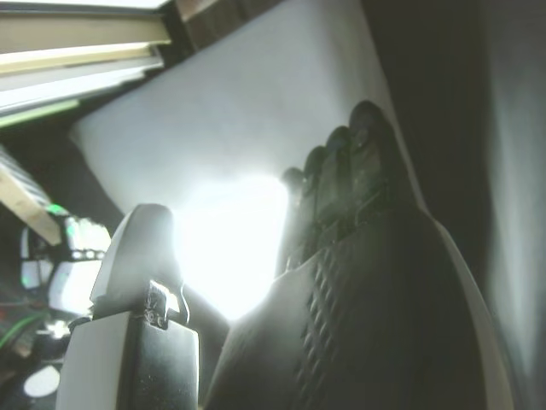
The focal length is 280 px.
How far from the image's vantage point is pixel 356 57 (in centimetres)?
32.1

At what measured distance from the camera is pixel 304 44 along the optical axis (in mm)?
311

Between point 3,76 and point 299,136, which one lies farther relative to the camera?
point 299,136

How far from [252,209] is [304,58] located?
228mm

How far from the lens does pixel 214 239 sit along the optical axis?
513 mm

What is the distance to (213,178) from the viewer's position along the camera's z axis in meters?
0.441

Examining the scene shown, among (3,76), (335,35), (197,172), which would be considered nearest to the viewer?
(3,76)

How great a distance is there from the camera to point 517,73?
21.4 cm

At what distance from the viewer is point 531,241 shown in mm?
270

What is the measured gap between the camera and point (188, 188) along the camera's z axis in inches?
18.35

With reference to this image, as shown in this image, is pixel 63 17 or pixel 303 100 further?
pixel 303 100

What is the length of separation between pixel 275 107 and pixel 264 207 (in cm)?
15.2

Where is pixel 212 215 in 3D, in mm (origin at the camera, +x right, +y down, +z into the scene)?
(-138, -4, 482)

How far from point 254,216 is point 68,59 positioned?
30.0 cm

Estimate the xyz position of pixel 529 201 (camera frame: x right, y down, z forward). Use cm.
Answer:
(21.6, -1.5, 25.2)

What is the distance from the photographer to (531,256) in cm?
27.7

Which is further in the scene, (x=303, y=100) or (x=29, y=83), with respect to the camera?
(x=303, y=100)

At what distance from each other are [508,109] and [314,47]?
20.0 cm

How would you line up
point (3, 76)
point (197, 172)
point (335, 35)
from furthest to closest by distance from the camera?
point (197, 172) > point (335, 35) > point (3, 76)

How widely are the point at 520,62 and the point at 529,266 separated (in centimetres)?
19.7

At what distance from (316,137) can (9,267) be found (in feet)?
2.243

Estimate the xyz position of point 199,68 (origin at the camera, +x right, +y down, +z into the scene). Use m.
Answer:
(-0.122, -0.196, 0.369)

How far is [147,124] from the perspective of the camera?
432 mm
